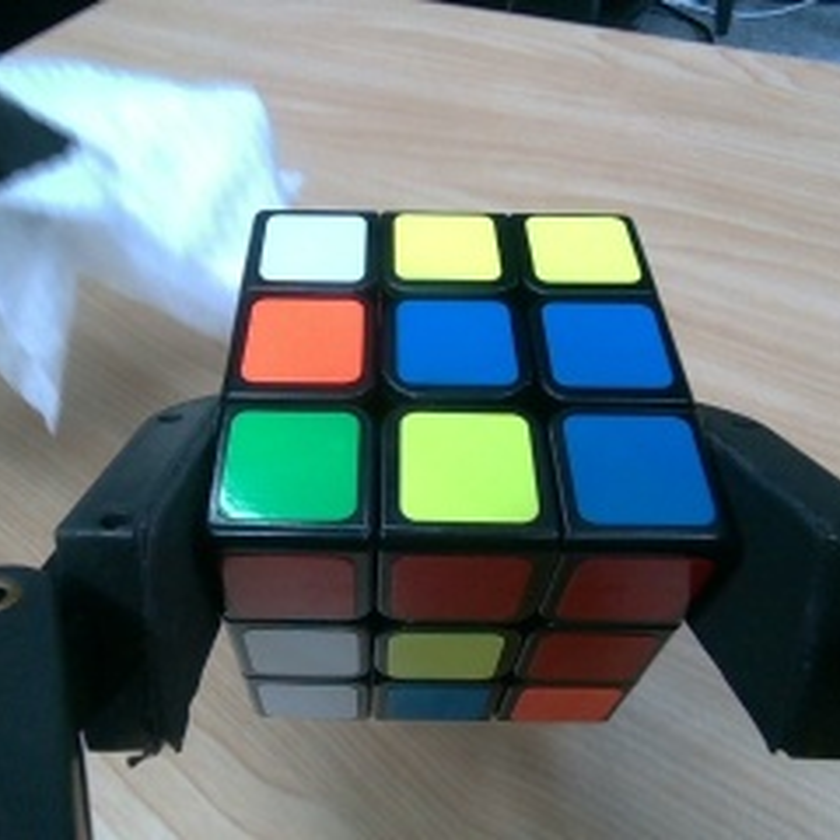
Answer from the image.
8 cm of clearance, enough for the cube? Yes.
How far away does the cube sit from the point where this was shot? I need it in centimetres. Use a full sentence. The photo places the cube at a depth of 7.4 cm.
